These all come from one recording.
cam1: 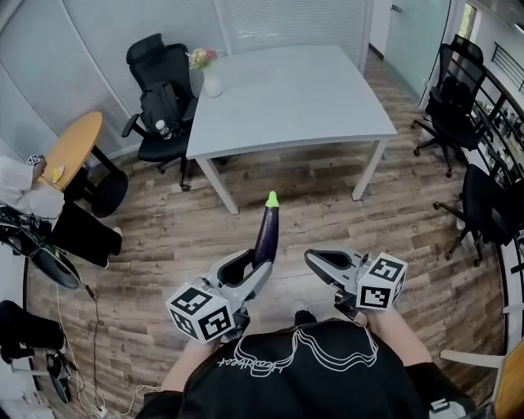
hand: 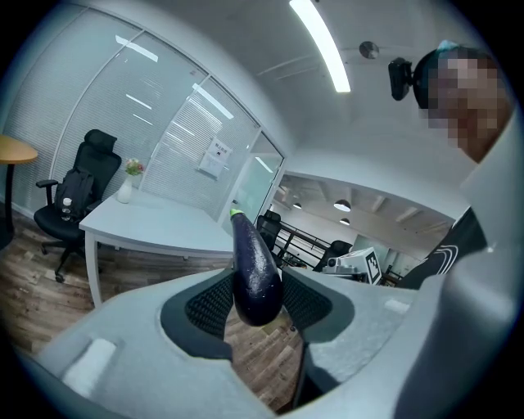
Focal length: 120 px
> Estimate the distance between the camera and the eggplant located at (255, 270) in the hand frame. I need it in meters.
0.1m
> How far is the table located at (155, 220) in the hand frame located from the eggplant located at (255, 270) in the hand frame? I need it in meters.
0.9m
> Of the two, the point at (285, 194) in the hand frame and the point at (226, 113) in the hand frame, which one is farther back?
The point at (285, 194) in the hand frame
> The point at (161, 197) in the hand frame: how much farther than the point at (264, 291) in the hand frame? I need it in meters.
1.1m
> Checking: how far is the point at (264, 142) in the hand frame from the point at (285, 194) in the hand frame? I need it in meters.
4.0m
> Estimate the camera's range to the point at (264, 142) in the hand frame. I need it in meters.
2.2m
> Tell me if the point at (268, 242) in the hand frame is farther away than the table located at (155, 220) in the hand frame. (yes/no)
Yes
